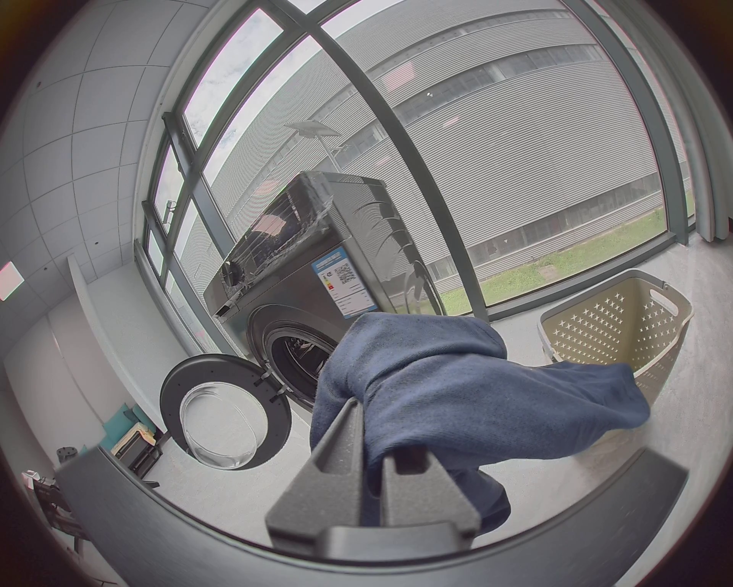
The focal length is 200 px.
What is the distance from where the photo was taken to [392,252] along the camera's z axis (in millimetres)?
415

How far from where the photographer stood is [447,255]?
954mm

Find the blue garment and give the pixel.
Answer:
[458, 389]

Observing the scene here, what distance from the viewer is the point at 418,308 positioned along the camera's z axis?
1.399 ft

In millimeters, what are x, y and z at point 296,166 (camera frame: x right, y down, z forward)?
(-414, -742, 1005)

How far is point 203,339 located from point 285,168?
2965 millimetres

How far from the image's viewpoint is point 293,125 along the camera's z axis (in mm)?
889

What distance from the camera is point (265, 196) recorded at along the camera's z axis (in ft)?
3.83

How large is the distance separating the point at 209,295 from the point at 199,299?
242.7 centimetres

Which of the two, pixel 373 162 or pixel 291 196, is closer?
pixel 291 196

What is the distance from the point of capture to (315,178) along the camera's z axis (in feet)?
0.87

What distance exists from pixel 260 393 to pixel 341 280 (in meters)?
0.51

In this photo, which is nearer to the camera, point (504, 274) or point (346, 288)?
point (346, 288)

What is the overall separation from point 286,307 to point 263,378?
333 millimetres

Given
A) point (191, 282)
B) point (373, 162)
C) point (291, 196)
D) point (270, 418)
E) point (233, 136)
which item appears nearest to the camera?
point (291, 196)

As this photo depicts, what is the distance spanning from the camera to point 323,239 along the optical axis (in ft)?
0.93

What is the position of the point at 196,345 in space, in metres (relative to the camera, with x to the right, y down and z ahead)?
(-2.959, 0.910, 2.731)

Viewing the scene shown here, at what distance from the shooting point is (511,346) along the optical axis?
75.5 centimetres
